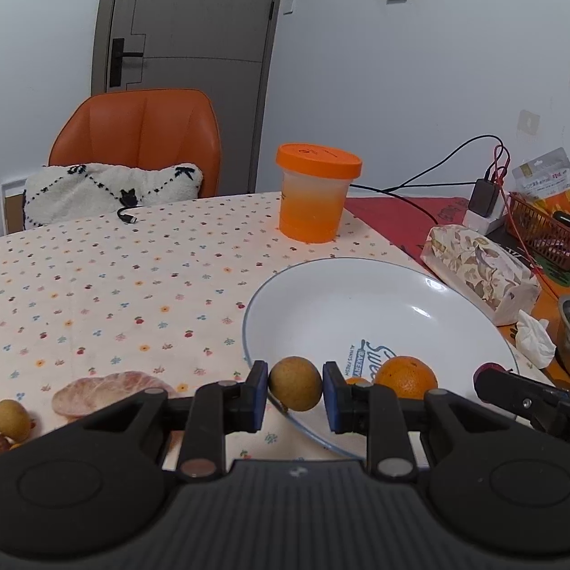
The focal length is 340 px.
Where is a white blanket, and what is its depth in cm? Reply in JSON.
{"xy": [61, 192], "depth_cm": 59.7}
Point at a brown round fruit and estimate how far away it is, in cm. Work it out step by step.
Position in the image: (294, 382)
Edge pixels: (279, 401), (314, 365)
Span in pixels = sqrt((314 - 279)^2 + (401 - 365)^2) = 50 px
Real span: about 2.1 cm
Distance = focal length * real span / span in pixels = 340 * 2.1 / 50 = 14.3 cm
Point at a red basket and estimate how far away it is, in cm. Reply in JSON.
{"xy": [544, 235], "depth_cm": 51.5}
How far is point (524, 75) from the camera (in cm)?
53.2
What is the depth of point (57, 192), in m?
0.594
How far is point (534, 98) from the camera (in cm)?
53.4
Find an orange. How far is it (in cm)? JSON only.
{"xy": [407, 376], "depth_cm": 18.9}
